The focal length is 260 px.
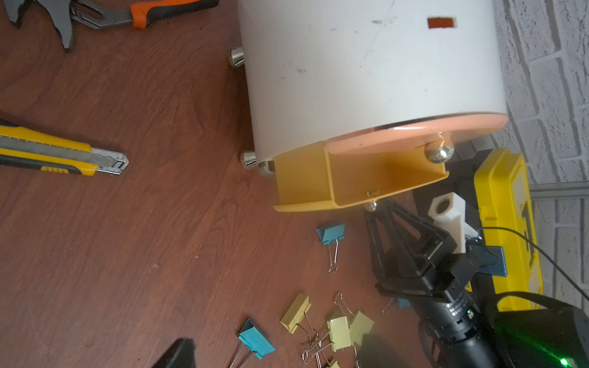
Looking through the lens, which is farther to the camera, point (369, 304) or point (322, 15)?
point (369, 304)

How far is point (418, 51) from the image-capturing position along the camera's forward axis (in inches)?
6.98

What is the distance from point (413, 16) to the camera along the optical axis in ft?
0.589

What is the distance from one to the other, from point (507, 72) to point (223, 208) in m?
0.623

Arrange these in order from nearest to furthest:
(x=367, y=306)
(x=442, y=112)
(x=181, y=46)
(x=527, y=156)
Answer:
(x=442, y=112) → (x=181, y=46) → (x=367, y=306) → (x=527, y=156)

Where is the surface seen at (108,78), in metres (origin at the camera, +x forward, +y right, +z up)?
(0.258, -0.191, 0.100)

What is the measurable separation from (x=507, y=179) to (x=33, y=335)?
28.09 inches

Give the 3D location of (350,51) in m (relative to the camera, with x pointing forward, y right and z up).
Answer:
(0.182, 0.038, 0.084)

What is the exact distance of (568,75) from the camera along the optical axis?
525 mm

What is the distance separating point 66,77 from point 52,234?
138 millimetres

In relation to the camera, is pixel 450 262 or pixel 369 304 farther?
pixel 369 304

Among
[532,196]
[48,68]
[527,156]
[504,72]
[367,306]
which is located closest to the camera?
[48,68]

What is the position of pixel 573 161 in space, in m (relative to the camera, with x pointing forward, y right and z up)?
(0.675, 0.682, 0.049)

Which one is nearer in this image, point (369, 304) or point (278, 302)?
point (278, 302)

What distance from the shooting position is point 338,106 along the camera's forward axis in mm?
183

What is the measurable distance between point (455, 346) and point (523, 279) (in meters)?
0.378

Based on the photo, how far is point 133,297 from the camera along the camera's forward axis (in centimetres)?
25.5

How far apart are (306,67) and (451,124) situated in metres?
0.107

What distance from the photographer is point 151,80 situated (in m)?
0.285

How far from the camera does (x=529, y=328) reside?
25.2 cm

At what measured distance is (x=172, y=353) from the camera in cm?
7.7

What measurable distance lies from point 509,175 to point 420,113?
0.474m

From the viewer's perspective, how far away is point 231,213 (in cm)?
33.4
